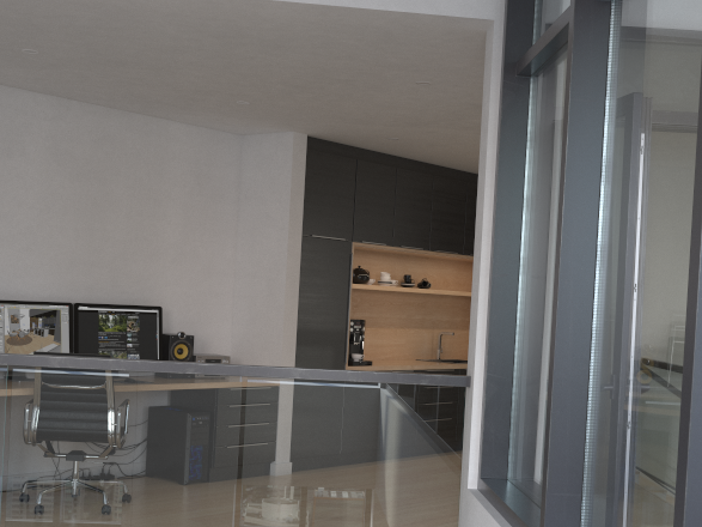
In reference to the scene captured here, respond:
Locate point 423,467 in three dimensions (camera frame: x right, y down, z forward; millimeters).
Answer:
(333, 932, 4797)

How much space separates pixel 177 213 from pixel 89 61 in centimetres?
219

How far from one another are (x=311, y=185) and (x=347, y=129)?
25.1 inches

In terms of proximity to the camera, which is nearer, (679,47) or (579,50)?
(679,47)

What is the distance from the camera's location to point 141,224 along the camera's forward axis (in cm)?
810

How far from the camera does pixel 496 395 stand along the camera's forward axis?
15.3 ft

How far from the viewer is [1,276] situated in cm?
727

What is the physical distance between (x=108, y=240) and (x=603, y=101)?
513 centimetres

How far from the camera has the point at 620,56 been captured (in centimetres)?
335

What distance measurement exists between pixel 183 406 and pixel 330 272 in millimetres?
4081

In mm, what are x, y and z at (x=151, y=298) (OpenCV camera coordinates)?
(-1509, 272, 8169)

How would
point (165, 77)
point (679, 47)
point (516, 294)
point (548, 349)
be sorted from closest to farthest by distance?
point (679, 47), point (548, 349), point (516, 294), point (165, 77)

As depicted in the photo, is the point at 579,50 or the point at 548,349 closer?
the point at 579,50

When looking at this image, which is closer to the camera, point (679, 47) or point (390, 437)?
point (679, 47)

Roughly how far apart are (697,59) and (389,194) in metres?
6.65

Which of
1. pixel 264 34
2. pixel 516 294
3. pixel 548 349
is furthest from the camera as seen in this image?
pixel 264 34

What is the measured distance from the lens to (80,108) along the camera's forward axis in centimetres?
770

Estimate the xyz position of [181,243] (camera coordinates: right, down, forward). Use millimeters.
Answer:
(-1313, -149, 8373)

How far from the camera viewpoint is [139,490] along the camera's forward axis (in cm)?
473

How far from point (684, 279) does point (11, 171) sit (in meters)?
5.65

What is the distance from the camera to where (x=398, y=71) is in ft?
19.6

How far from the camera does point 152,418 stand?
4.75 meters

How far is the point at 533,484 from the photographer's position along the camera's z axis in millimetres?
4139
